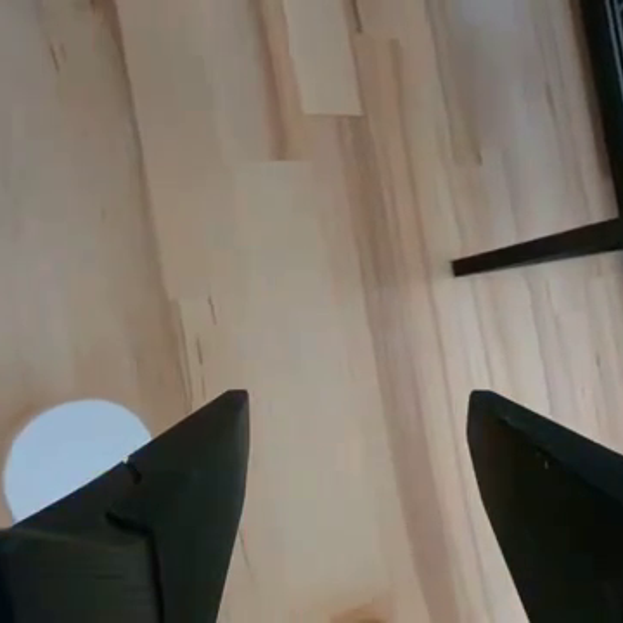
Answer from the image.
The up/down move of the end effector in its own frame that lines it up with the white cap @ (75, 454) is 4.7 centimetres down.
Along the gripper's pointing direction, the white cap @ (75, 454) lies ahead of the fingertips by 5.3 centimetres.
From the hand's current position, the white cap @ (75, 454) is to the left.
